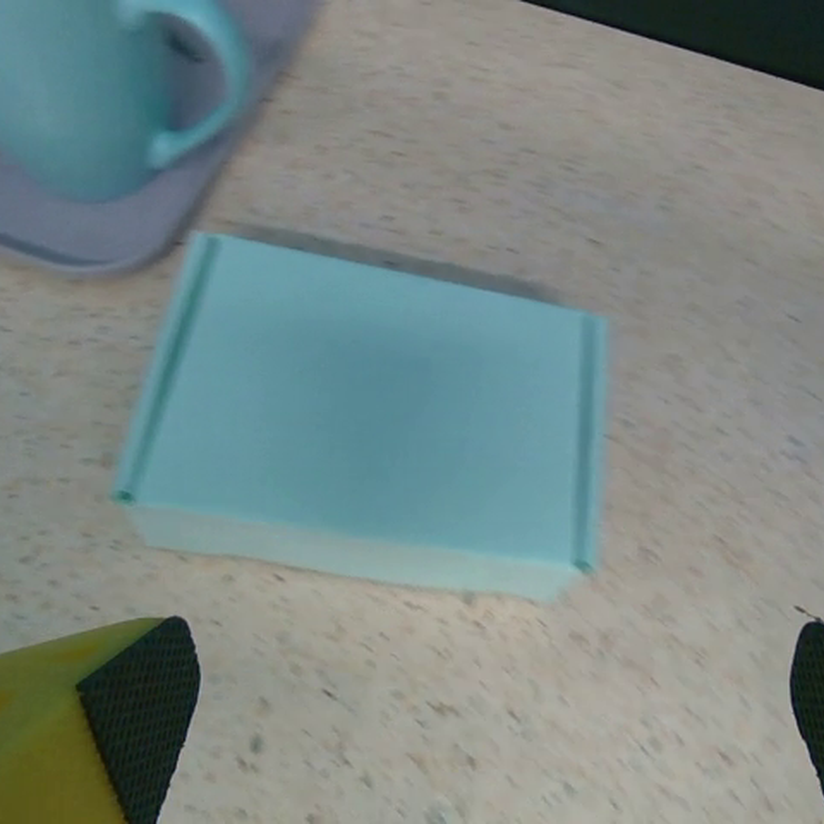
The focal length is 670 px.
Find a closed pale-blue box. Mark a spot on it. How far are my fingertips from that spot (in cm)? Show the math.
Where the fingertips would meet: pixel (494, 656), depth: about 9.3 cm
Closed pale-blue box: pixel (366, 419), depth: about 22.4 cm
Forward = object depth - fingertip depth = 22.4 - 9.3 = 13.1 cm
Right of the fingertips: about -4.1 cm
Down from the fingertips: about -3.1 cm
Distance = sqrt(forward^2 + right^2 + down^2) = sqrt(13.1^2 + (-4.1)^2 + (-3.1)^2) = 14.1 cm
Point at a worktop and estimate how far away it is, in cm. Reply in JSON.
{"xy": [795, 256], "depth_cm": 35.9}
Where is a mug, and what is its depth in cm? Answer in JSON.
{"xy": [83, 84], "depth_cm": 22.0}
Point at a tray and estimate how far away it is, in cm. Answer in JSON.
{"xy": [100, 232], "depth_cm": 27.1}
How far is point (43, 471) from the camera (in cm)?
23.5
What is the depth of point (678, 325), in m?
0.323
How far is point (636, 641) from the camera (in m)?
0.257
